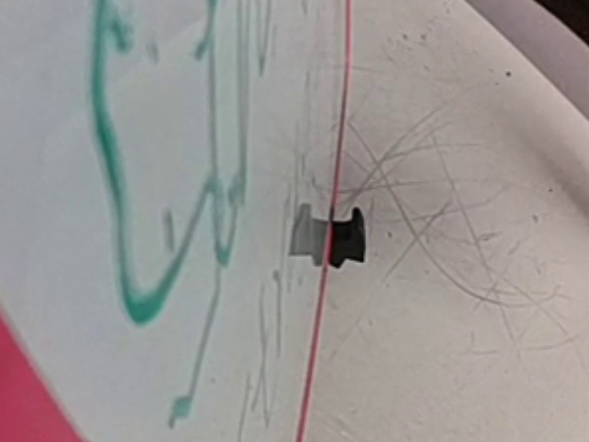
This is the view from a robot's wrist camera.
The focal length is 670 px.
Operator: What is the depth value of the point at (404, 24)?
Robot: Depth: 21.8 in.
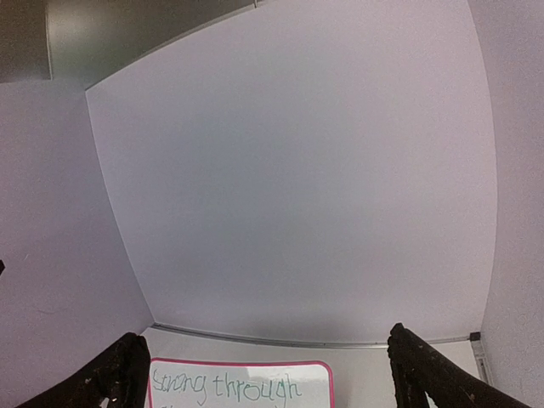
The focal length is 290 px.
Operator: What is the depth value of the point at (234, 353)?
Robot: Depth: 32.3 in.
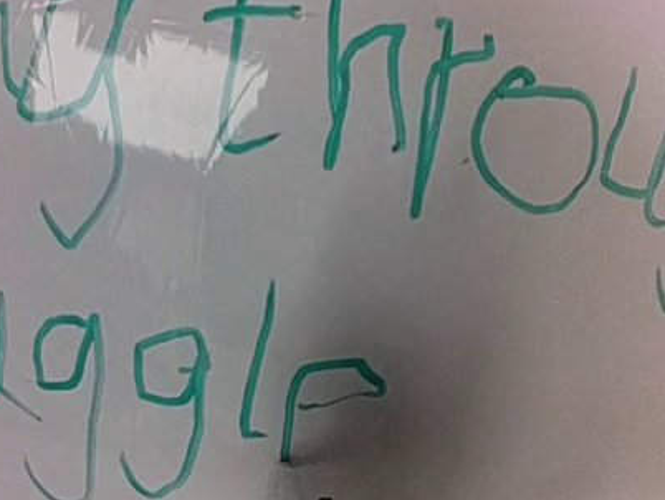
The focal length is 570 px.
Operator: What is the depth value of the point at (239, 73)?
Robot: Depth: 4.3 in.
